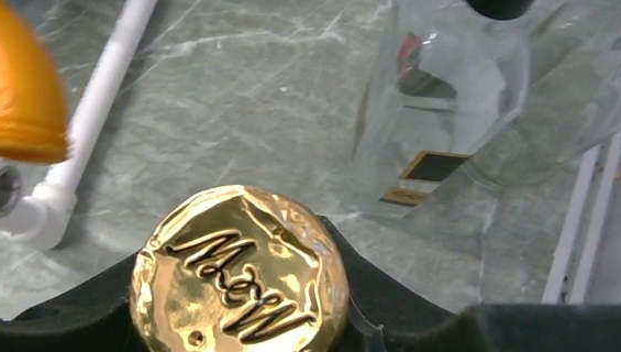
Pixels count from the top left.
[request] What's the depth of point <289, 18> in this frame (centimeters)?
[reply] Roughly 46.3 centimeters
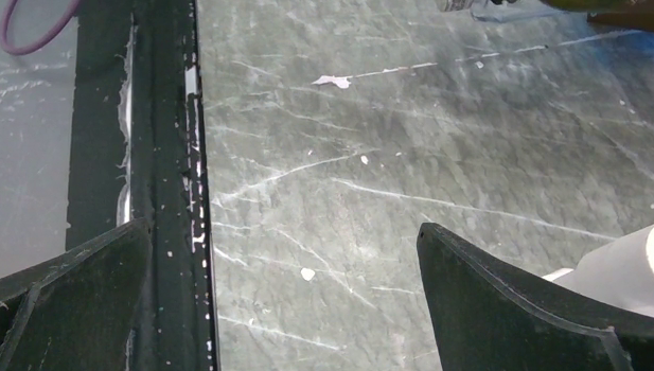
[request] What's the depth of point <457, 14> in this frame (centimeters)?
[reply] Roughly 44.6 centimeters
